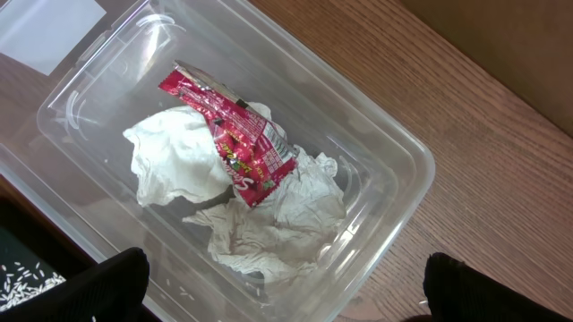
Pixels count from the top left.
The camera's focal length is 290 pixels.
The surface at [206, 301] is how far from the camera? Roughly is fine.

0.27 m

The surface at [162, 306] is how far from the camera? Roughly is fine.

0.27 m

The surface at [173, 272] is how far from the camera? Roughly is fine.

0.28 m

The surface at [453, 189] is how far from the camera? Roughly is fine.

0.28 m

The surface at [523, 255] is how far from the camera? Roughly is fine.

0.28 m

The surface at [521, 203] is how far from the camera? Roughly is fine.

0.28 m

